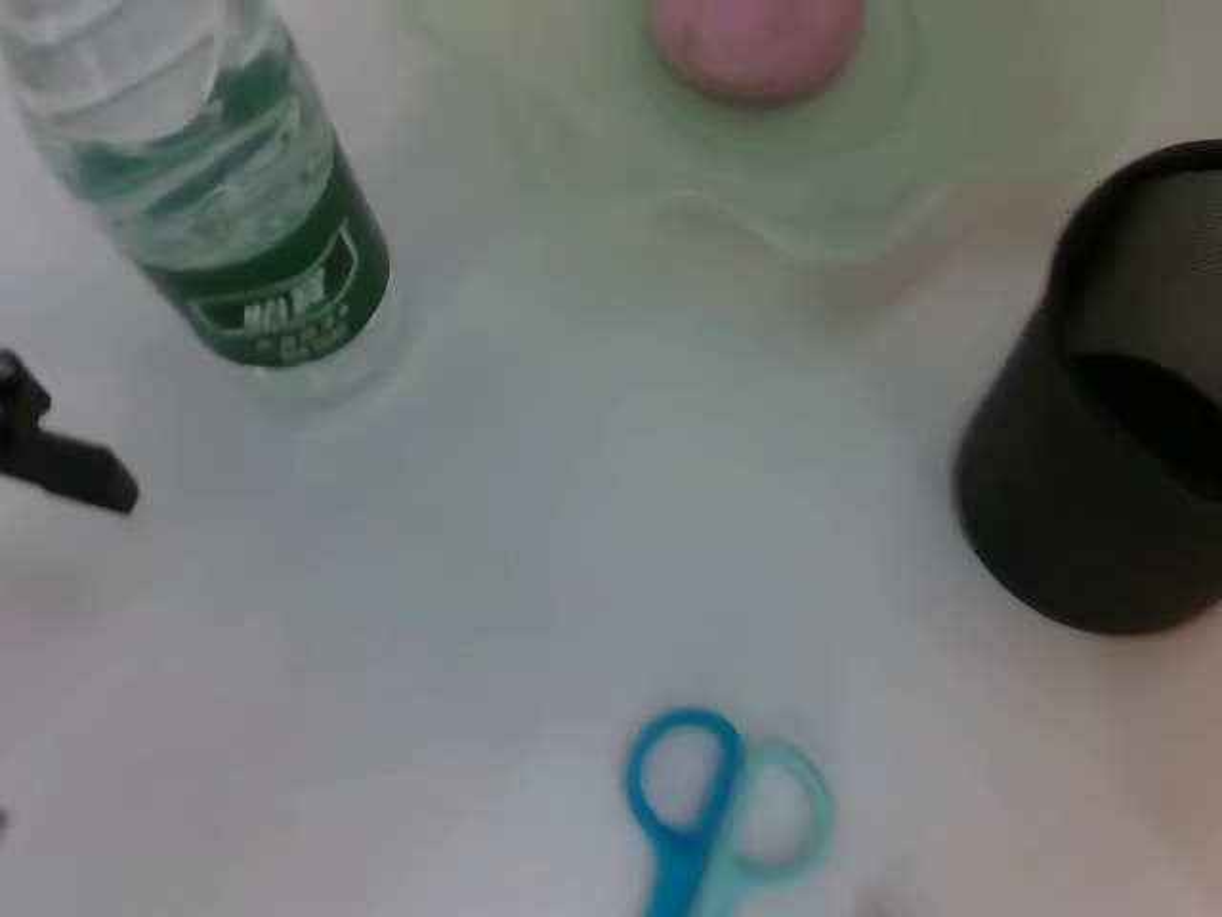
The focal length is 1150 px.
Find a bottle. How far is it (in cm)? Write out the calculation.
Location: (230, 172)
Edge pixels: (94, 215), (320, 96)
Size in the image = sqrt((320 - 94)^2 + (215 - 96)^2) = 255 px
True size ≈ 5.6 cm
Depth = focal length * true size / size in the image = 1150 * 5.6 / 255 = 25.3 cm
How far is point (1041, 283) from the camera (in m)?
0.35
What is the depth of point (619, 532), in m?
0.32
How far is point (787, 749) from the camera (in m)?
0.30
